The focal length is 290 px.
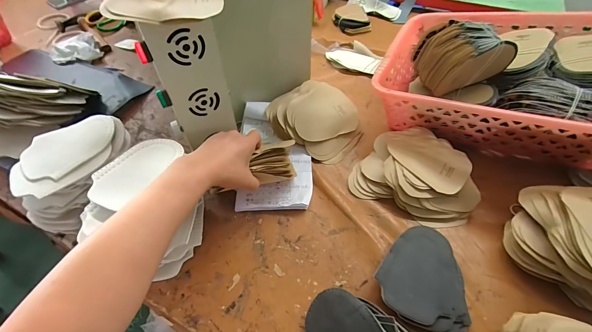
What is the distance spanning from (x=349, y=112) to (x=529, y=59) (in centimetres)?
32.6

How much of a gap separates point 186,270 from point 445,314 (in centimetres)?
36.2

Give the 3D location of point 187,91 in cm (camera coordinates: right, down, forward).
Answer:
(-15.9, -10.9, 42.2)

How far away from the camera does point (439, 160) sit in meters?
0.49

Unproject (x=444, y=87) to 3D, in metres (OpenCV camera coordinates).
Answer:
(0.248, -0.132, 0.482)

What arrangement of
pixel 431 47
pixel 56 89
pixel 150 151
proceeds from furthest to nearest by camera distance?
pixel 56 89 → pixel 431 47 → pixel 150 151

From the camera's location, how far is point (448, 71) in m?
0.45

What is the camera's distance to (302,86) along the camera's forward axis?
1.891 ft

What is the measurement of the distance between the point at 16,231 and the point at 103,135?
1.23m

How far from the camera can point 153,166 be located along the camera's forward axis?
1.378ft

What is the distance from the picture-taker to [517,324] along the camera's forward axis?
330mm

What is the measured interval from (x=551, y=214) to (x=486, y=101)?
8.08 inches

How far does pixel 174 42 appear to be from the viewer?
364mm

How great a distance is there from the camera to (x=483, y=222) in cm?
46.5

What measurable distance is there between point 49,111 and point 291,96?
45.2 cm

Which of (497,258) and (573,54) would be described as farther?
(573,54)

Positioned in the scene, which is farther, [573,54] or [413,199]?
[573,54]

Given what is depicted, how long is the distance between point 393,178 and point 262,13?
34.8cm

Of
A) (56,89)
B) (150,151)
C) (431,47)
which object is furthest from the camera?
(56,89)

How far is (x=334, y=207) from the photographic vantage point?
48.7 centimetres

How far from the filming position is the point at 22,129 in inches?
20.37

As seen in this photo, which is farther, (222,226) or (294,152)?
(294,152)

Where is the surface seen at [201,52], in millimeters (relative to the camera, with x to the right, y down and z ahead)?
(-128, -154, 391)
